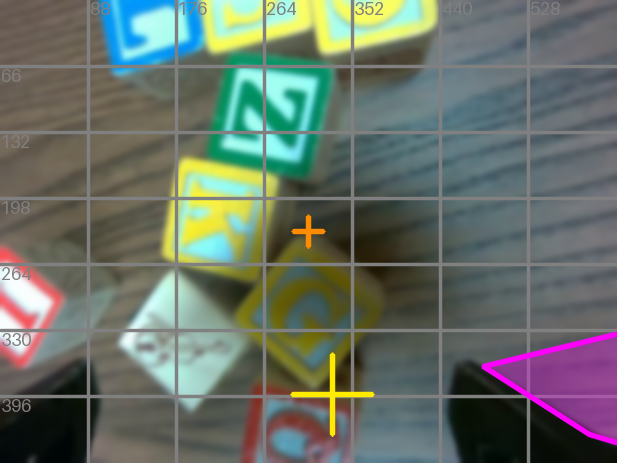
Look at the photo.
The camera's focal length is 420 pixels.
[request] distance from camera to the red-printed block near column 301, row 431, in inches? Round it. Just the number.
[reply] 4
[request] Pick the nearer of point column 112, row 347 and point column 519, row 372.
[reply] point column 519, row 372
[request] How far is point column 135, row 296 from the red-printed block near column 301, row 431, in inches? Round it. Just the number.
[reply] 3
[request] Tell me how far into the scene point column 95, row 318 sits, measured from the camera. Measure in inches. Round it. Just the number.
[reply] 6
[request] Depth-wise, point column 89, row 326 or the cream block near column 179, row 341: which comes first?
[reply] cream block near column 179, row 341
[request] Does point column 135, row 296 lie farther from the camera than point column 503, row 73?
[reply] yes
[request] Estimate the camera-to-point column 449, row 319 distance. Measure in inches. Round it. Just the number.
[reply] 5
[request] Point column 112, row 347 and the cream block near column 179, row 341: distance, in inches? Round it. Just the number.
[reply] 2
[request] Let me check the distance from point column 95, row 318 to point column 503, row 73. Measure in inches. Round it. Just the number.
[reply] 6
